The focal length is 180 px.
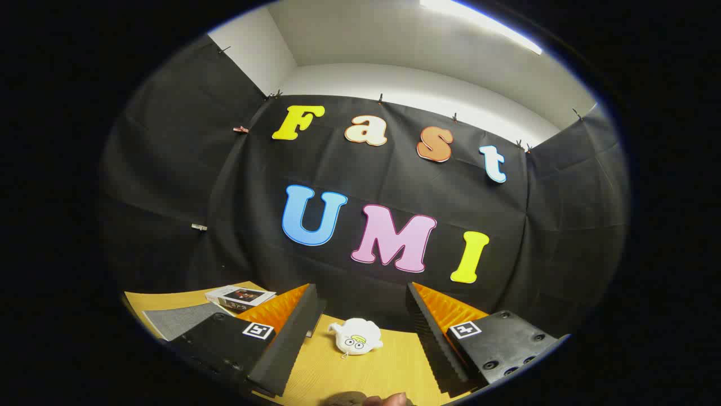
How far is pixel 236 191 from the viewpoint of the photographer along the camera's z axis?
94.1cm

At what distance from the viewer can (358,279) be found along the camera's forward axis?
2.649 feet

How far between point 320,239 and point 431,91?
1.41 metres

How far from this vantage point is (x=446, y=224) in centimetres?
83.5

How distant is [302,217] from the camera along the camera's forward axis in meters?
0.89

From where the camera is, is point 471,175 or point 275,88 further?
point 275,88

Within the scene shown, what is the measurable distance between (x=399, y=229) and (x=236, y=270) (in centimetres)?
96.0

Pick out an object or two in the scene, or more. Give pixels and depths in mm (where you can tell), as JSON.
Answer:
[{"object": "black cloth wall", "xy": [450, 203], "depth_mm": 853}, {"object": "strip light", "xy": [479, 22]}, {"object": "small white soft toy", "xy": [355, 336], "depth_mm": 445}, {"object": "yellow wood-grain desk", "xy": [388, 367]}, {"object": "grey mat", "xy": [174, 318]}]

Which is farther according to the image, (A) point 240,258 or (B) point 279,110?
(B) point 279,110

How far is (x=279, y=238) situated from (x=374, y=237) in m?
0.49

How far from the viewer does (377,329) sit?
0.51m

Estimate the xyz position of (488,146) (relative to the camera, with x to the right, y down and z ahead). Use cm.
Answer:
(76.2, -45.0, 89.5)

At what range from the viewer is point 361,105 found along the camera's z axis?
40.70 inches

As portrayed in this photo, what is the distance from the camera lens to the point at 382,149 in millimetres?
938

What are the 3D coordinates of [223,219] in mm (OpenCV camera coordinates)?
(-861, 61, 885)

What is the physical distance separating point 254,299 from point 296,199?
598mm

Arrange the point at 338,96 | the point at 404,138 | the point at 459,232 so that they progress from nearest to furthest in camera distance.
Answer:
the point at 459,232, the point at 404,138, the point at 338,96

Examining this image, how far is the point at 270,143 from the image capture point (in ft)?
3.37
